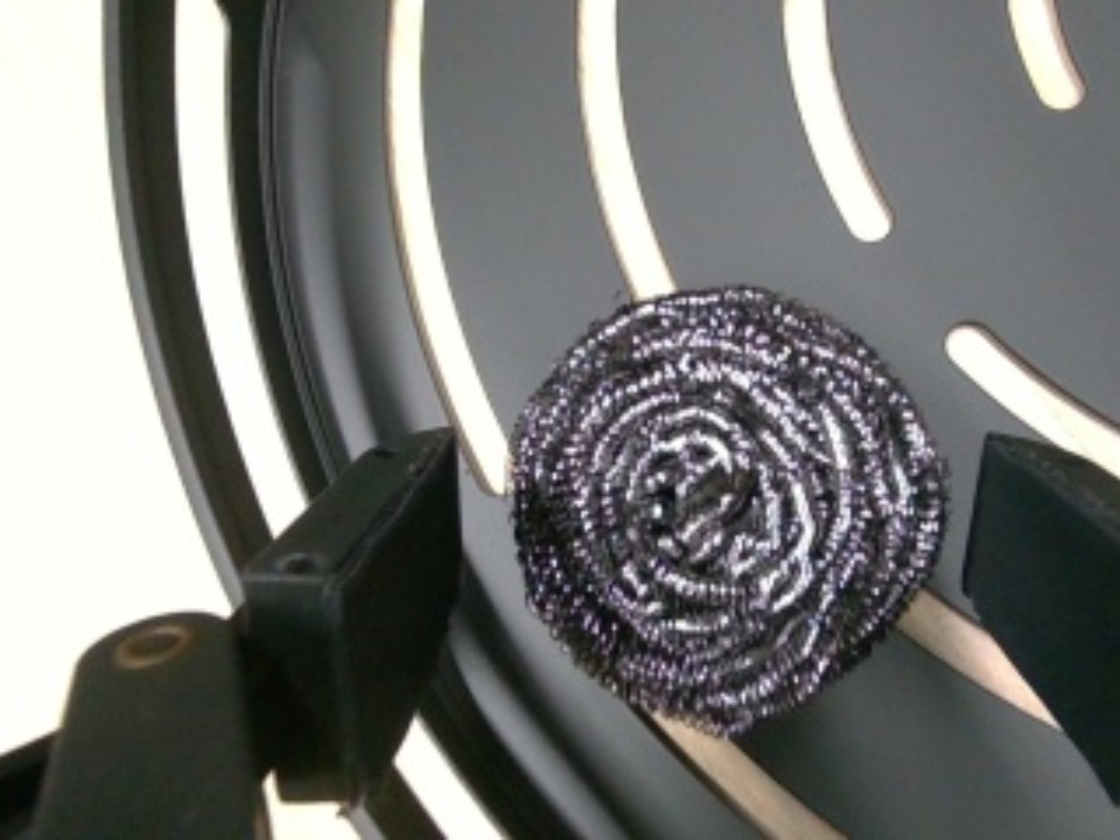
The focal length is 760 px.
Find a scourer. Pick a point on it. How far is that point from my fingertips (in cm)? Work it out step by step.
Where the fingertips would meet: at (699, 464), depth ≈ 11.2 cm
Scourer: at (733, 502), depth ≈ 9.6 cm
Ahead = object depth - fingertip depth = 9.6 - 11.2 = -1.6 cm
Right of the fingertips ≈ 0.3 cm
Down from the fingertips ≈ 0.4 cm
Distance = √(ahead² + right² + down²) = √((-1.6)² + 0.3² + 0.4²) = 1.7 cm
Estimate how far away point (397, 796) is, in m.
0.126
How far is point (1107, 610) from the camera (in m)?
0.072
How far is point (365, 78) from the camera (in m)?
0.157
